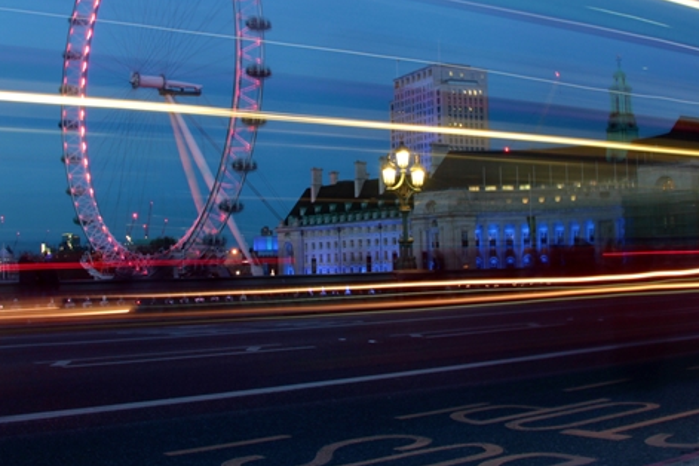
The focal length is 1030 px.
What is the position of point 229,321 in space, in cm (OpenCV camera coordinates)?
(-293, 214, 2532)

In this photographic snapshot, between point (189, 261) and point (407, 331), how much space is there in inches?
875

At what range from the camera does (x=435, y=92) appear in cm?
7260

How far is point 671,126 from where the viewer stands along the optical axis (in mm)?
42676

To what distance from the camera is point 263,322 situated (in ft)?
79.1

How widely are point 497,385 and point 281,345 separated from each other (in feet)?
19.5

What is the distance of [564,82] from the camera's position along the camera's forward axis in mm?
37531

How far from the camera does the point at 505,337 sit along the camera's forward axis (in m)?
18.3

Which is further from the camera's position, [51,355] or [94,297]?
[94,297]

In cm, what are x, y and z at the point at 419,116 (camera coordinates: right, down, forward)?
(525, -877, 7677)

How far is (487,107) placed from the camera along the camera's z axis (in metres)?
41.3

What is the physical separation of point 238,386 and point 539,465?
16.7 feet

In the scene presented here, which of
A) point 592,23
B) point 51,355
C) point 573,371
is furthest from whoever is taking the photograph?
point 592,23

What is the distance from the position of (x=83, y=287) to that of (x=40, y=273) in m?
1.59

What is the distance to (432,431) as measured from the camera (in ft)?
30.7

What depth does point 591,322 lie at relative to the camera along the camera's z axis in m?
21.7

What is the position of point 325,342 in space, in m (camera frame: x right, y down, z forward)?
(-0.40, 1.87, 17.85)

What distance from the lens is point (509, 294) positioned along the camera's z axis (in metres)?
34.7

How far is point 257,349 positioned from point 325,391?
4971 mm

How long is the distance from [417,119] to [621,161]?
1569cm

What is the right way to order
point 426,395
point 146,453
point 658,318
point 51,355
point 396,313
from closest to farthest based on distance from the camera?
point 146,453
point 426,395
point 51,355
point 658,318
point 396,313

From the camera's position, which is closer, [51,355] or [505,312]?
[51,355]

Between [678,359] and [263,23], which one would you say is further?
[263,23]
